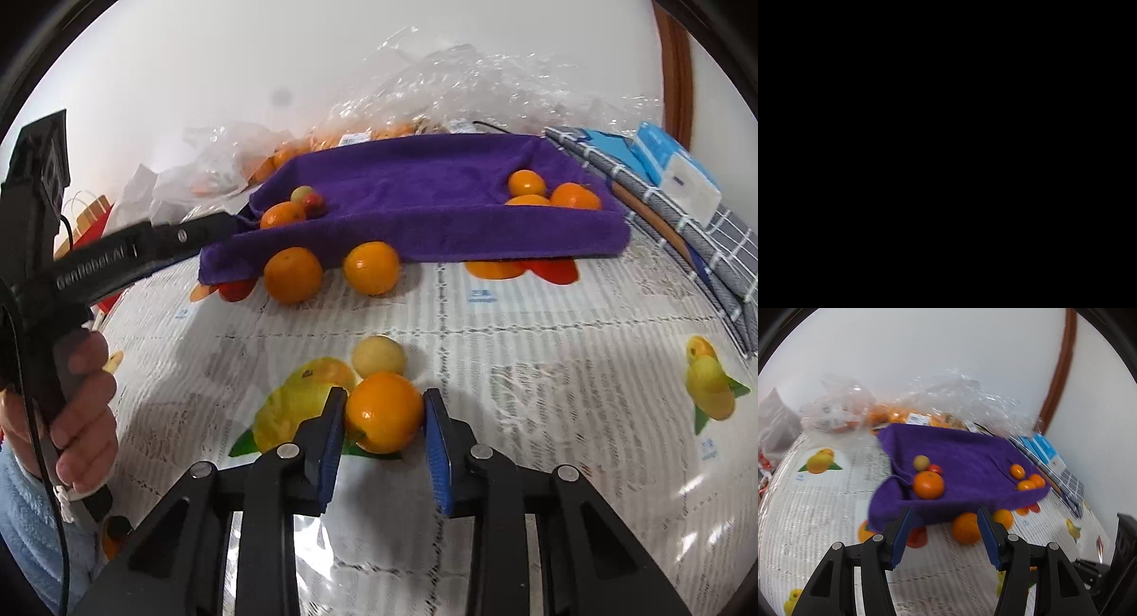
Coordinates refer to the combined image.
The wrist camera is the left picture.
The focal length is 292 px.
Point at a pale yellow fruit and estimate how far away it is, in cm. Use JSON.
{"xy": [379, 356], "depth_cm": 13.2}
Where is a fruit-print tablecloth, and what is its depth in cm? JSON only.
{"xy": [545, 341], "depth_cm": 13.9}
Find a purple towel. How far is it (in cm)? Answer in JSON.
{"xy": [427, 190], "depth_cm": 26.1}
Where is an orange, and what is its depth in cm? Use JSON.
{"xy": [384, 411], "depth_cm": 10.0}
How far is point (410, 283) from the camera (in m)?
0.187
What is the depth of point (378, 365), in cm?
13.0
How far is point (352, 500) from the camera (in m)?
0.105
